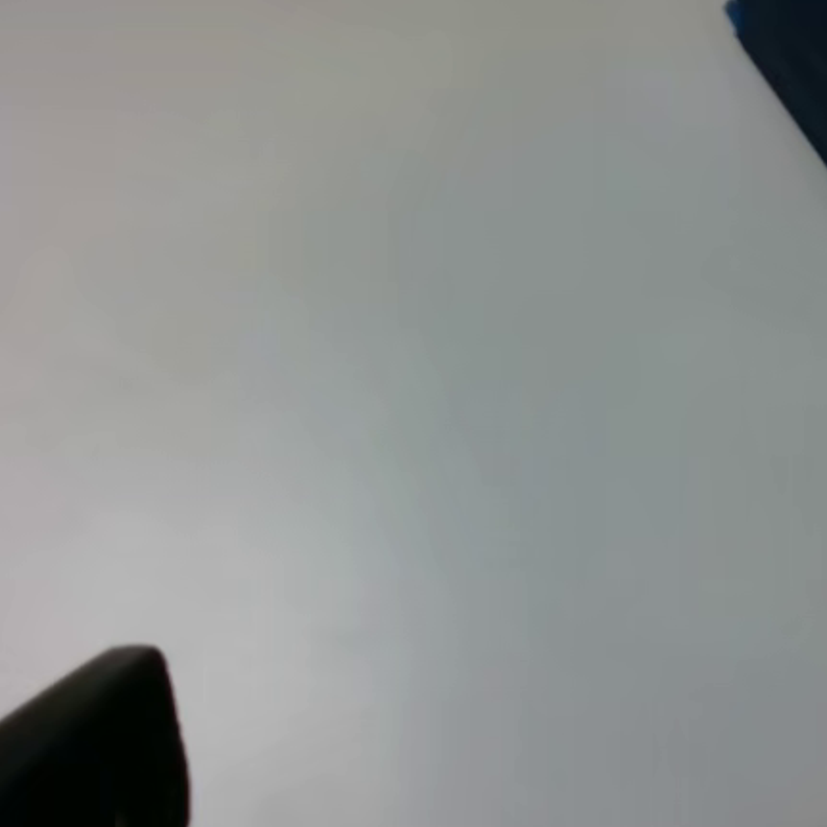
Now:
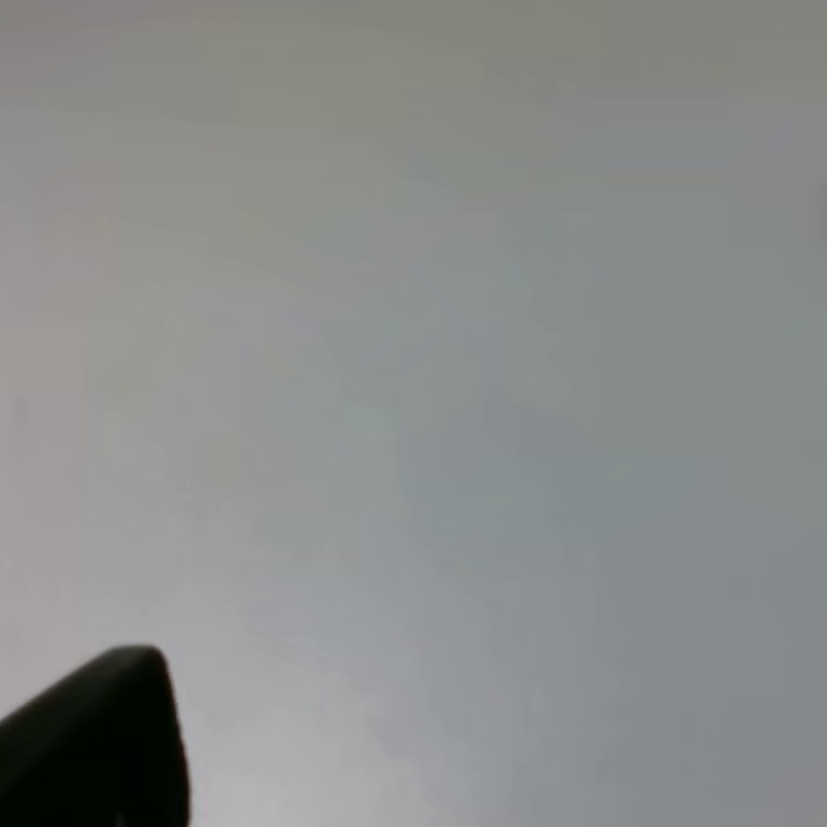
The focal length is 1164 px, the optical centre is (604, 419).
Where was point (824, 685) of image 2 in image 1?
[757, 549]
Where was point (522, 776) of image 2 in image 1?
[477, 677]
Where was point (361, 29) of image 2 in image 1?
out of view
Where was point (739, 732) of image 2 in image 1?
[681, 605]
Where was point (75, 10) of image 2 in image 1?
out of view
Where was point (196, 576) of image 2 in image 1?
[111, 521]
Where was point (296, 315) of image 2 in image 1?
[160, 221]
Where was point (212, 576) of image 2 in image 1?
[128, 519]
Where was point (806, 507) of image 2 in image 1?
[724, 369]
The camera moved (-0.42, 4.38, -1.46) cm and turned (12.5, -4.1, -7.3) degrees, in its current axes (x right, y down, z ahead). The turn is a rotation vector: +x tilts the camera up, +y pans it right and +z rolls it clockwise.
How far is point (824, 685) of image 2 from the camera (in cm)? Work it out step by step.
In image 1: (757, 549)
Lens distortion: small
Without the rotation = (757, 549) rotated by (-12.5, 4.1, 7.3) degrees = (817, 845)
Disparity in y = 845 - 685 = 160 px
Pixels from centre = 845 - 419 = 426 px
Depth = (focal length · move down - pixels from centre · move ahead) / disparity = (1164 · 4.38 - 426 · (-1.46)) / 160 = (5098.32 - (-621.96)) / 160 = 5720.28 / 160 = 35.8 cm
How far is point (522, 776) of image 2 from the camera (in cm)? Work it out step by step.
In image 1: (477, 677)
Lens distortion: small
Without the rotation = (477, 677) rotated by (-12.5, 4.1, 7.3) degrees = (504, 944)
Disparity in y = 944 - 776 = 168 px
Pixels from centre = 944 - 419 = 525 px
Depth = (focal length · move down - pixels from centre · move ahead) / disparity = (1164 · 4.38 - 525 · (-1.46)) / 168 = (5098.32 - (-766.5)) / 168 = 5864.82 / 168 = 34.9 cm
